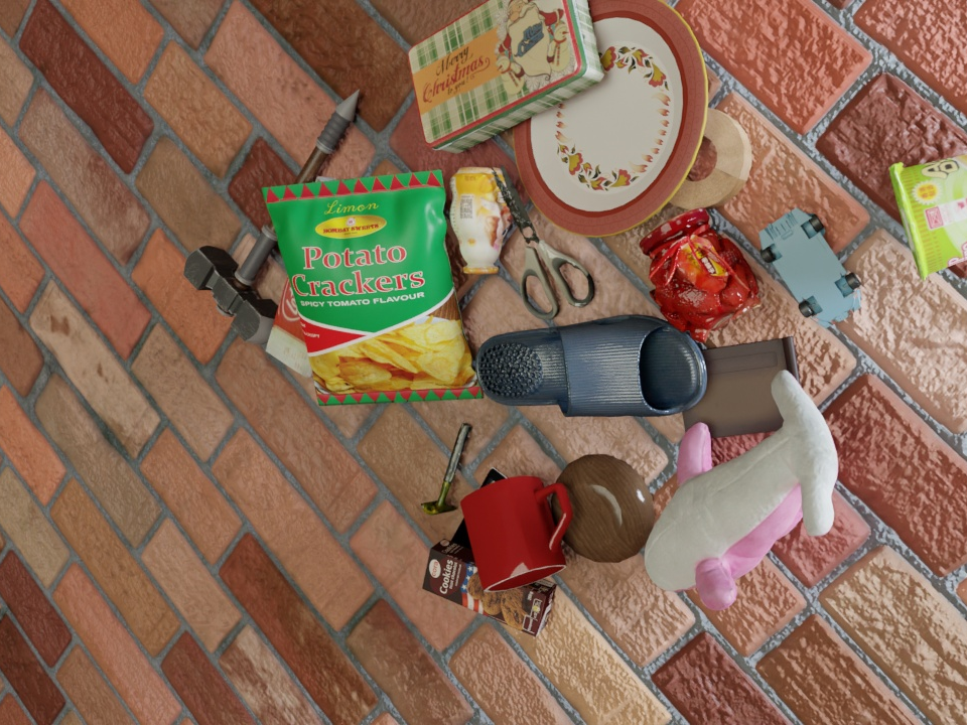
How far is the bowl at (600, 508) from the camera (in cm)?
95.5
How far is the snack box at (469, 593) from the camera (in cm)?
101.4
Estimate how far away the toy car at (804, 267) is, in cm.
83.4
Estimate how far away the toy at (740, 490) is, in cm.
83.5
